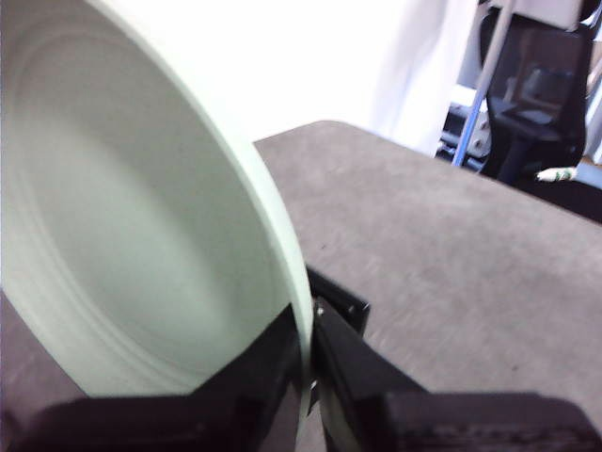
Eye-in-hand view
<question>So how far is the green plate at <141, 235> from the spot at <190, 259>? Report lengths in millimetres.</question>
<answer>approximately 22 mm</answer>
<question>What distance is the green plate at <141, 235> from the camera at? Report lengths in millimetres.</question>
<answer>approximately 162 mm</answer>
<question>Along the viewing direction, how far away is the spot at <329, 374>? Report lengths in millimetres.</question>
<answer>approximately 94 mm</answer>
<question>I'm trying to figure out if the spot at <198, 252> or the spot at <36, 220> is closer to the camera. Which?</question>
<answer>the spot at <198, 252></answer>
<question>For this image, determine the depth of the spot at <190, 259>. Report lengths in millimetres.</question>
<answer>approximately 157 mm</answer>
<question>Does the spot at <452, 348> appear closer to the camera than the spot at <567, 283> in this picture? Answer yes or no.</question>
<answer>yes</answer>
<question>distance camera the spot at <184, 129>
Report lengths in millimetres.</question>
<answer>approximately 127 mm</answer>
